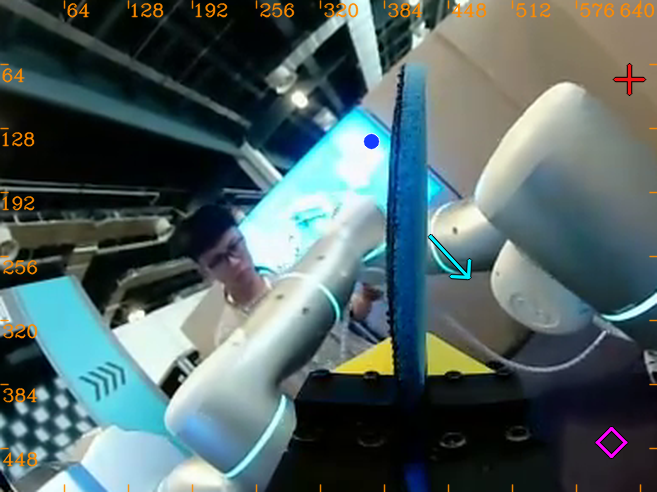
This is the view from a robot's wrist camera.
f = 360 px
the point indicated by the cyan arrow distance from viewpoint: 192 centimeters
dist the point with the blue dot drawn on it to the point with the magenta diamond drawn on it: 171 centimeters
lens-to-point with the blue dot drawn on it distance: 183 centimeters
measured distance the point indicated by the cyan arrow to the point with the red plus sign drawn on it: 173 centimeters
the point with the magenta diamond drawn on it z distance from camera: 38 centimeters
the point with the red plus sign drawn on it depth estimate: 151 centimeters
